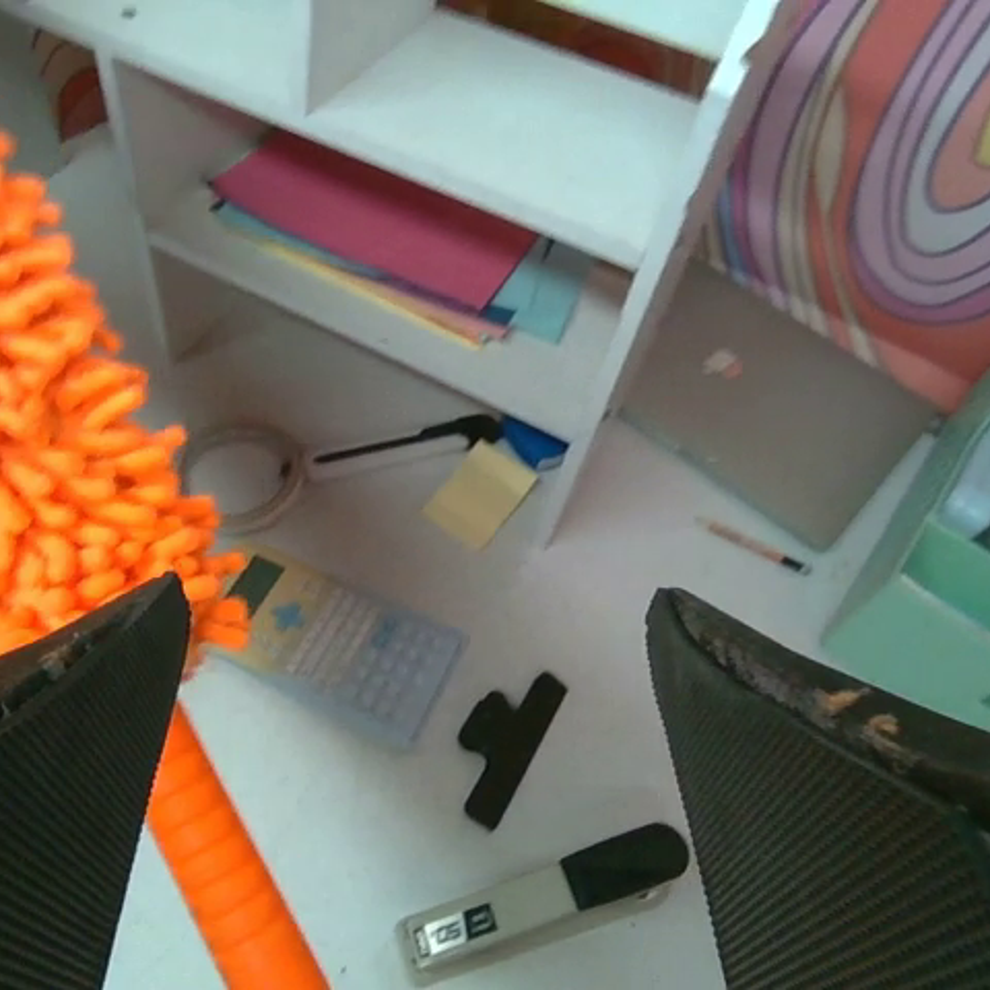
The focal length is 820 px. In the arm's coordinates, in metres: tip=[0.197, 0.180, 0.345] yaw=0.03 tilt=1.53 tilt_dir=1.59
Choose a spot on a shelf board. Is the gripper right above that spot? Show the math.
Shelf board: at (564, 145)
Where the gripper would land: (360, 933)
Error right in the image ≈ 0.078 m
Error up in the image ≈ 0.322 m
Image right, in the arm's axes = (cos(yaw), sin(yaw)) = (cos(0.03), sin(0.03)) = (1.000, 0.030)
Image up, in the arm's axes = (-sin(yaw), cos(yaw)) = (-0.030, 1.000)
Move = error right · image right + error up · image up = 0.078 · (1.000, 0.030) + 0.322 · (-0.030, 1.000) = (0.068, 0.324) m
New position = tip + move = (0.197, 0.180) + (0.068, 0.324) = (0.265, 0.504) m
Distance to move = √(0.068² + 0.324²) = 0.331 m
Lined up (within 0.02 m)? 0.331 ≥ 0.02, so no
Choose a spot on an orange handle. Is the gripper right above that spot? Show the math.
Orange handle: at (238, 908)
Where the gripper would land: (360, 933)
Error right in the image ≈ -0.041 m
Error up in the image ≈ -0.028 m, after correcting for the viewing angle (in raw pixels, the point is above the landing spot)
Image right, in the arm's axes = (cos(yaw), sin(yaw)) = (cos(0.03), sin(0.03)) = (1.000, 0.030)
Image up, in the arm's axes = (-sin(yaw), cos(yaw)) = (-0.030, 1.000)
Move = error right · image right + error up · image up = -0.041 · (1.000, 0.030) + (-0.028) · (-0.030, 1.000) = (-0.040, -0.029) m
New position = tip + move = (0.197, 0.180) + (-0.040, -0.029) = (0.157, 0.151) m
Distance to move = √((-0.040)² + (-0.029)²) = 0.049 m
Lined up (within 0.02 m)? 0.049 ≥ 0.02, so no
